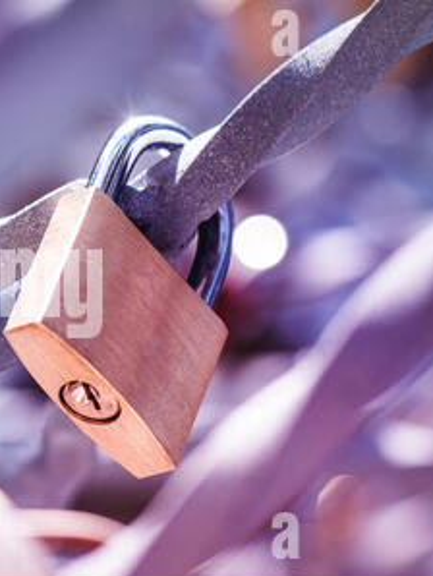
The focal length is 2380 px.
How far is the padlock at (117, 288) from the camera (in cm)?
45.0
